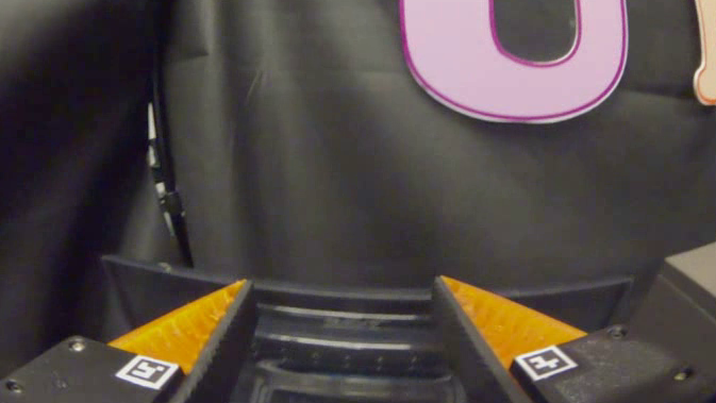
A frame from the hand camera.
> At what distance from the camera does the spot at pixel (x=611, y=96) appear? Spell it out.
eleven inches
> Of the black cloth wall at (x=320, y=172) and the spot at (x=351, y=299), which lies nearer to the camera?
the spot at (x=351, y=299)
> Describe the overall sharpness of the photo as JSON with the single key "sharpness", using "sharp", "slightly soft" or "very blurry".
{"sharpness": "slightly soft"}
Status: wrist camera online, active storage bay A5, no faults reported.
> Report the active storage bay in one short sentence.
The active storage bay is A5.
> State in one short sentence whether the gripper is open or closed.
The gripper is open.
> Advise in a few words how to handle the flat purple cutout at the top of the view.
Grip gently by the edge; avoid bending.
